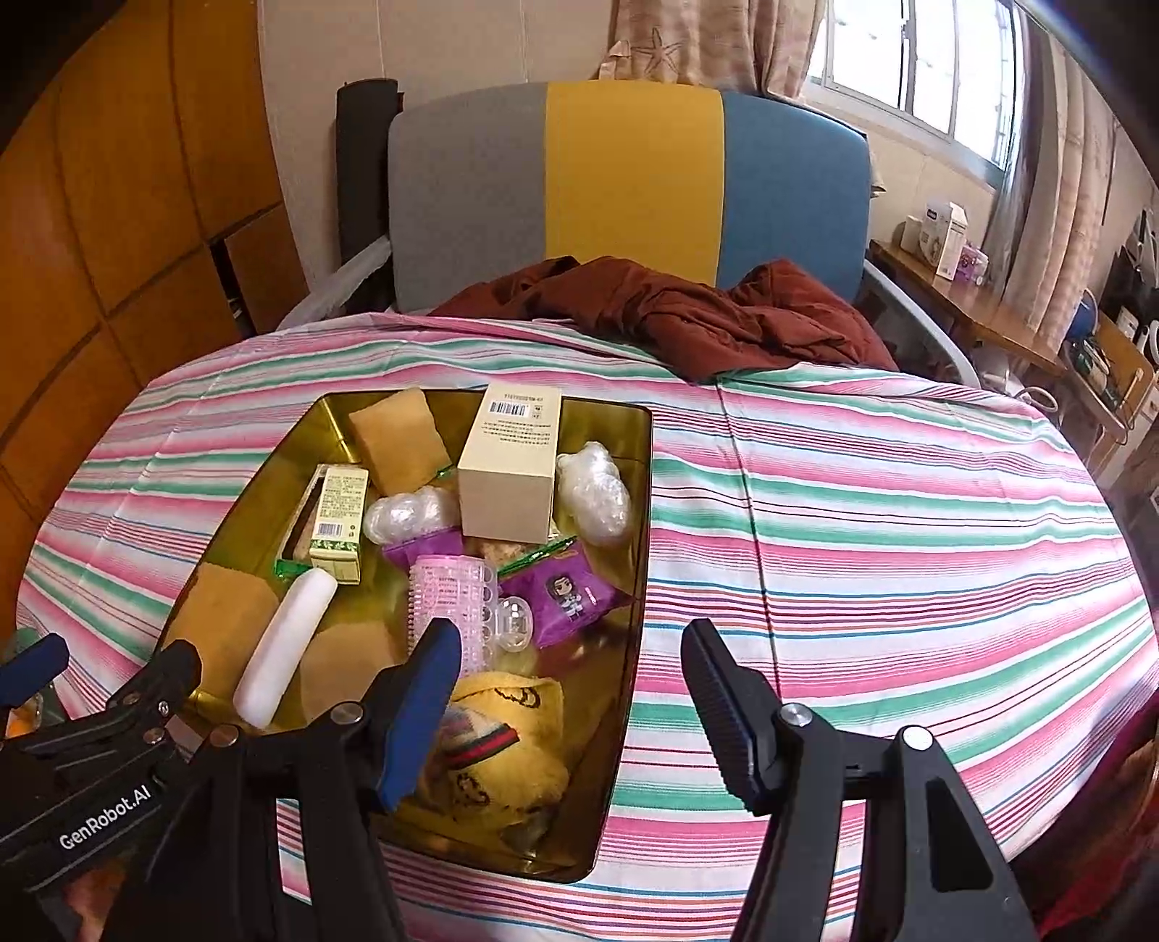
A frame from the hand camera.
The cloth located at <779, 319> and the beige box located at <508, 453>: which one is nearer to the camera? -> the beige box
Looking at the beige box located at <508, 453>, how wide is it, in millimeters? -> approximately 50 mm
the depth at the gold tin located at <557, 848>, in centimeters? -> approximately 16.6 cm
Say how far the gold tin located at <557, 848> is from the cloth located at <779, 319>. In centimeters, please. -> approximately 51.8 cm
